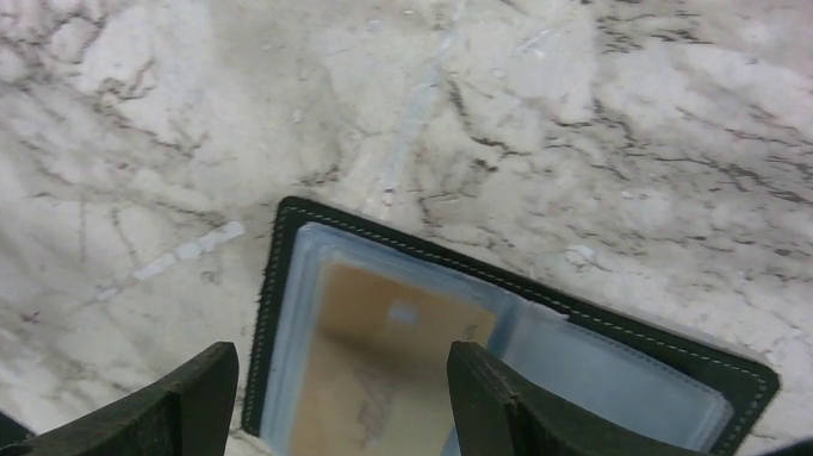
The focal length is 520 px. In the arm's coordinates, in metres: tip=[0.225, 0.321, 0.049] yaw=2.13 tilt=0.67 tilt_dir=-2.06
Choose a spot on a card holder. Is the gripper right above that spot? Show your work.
Card holder: pixel (376, 297)
Spot straight below the gripper: (369, 327)
Offset right in the picture ≈ 0.002 m
Offset up in the picture ≈ 0.011 m
Picture right, in the arm's axes = (cos(yaw), sin(yaw)) = (cos(2.13), sin(2.13)) = (-0.531, 0.848)
Picture up, in the arm's axes = (-sin(yaw), cos(yaw)) = (-0.848, -0.531)
Move = offset right × picture right + offset up × picture up = 0.002 × (-0.531, 0.848) + 0.011 × (-0.848, -0.531) = (-0.010, -0.004) m
New position = tip + move = (0.225, 0.321) + (-0.010, -0.004) = (0.215, 0.317) m
Distance to move = √((-0.010)² + (-0.004)²) = 0.011 m
Lined up (within 0.02 m)? 0.011 < 0.02, so yes
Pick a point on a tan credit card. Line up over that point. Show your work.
Tan credit card: pixel (372, 423)
Spot straight below the gripper: (369, 327)
Offset right in the picture ≈ 0.000 m
Offset up in the picture ≈ -0.038 m
Picture right, in the arm's axes = (cos(yaw), sin(yaw)) = (cos(2.13), sin(2.13)) = (-0.531, 0.848)
Picture up, in the arm's axes = (-sin(yaw), cos(yaw)) = (-0.848, -0.531)
Move = offset right × picture right + offset up × picture up = 0.000 × (-0.531, 0.848) + (-0.038) × (-0.848, -0.531) = (0.032, 0.020) m
New position = tip + move = (0.225, 0.321) + (0.032, 0.020) = (0.257, 0.341) m
Distance to move = √(0.032² + 0.020²) = 0.038 m
Lined up before moving (within 0.02 m)? 0.038 ≥ 0.02, so no
